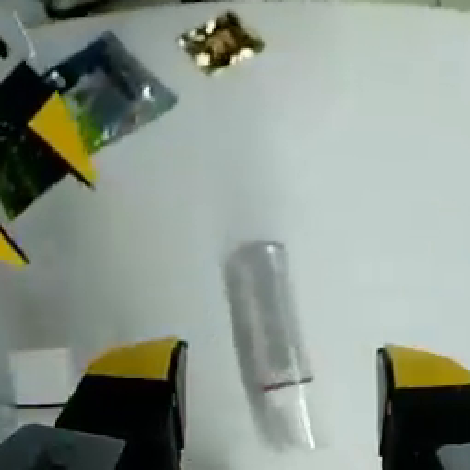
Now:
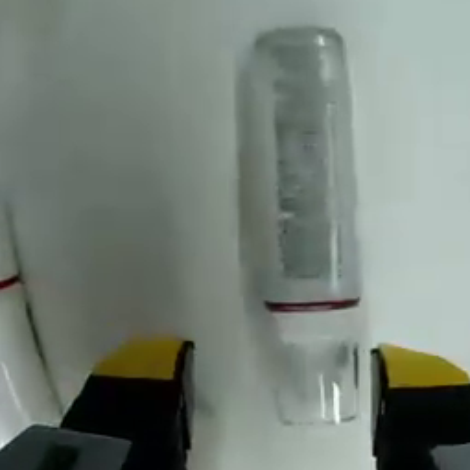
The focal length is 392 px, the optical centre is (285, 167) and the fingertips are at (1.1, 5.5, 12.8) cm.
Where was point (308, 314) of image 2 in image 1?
[288, 389]
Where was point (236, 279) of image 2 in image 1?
[240, 386]
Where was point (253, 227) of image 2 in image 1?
[246, 356]
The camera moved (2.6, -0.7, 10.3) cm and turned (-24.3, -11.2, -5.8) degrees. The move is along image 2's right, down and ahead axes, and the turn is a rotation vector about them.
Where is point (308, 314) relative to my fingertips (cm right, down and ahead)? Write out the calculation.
In image 1: (288, 389)
Lens distortion: too large to triangulate
Depth ≈ 10.7 cm
Right of the camera ≈ 0.7 cm
Down from the camera ≈ 4.2 cm
Offset = (right, down, depth) − fingertips = (0.7, 4.2, 10.7) − (1.1, 5.5, 12.8) = (-0.4, -1.3, -2.1) cm
Between the fingers? maybe
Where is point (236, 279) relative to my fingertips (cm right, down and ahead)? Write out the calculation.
In image 1: (240, 386)
Lens distortion: too large to triangulate
Depth ≈ 13.3 cm
Right of the camera = (x − centre x) × depth ÷ focal length = (236 − 285) × 13.3 ÷ 392 = -1.7 cm
Down from the camera = (y − centre y) × depth ÷ focal length = (279 − 167) × 13.3 ÷ 392 = 3.8 cm
Offset = (right, down, depth) − fingertips = (-1.7, 3.8, 13.3) − (1.1, 5.5, 12.8) = (-2.8, -1.7, 0.5) cm
Between the fingers? maybe
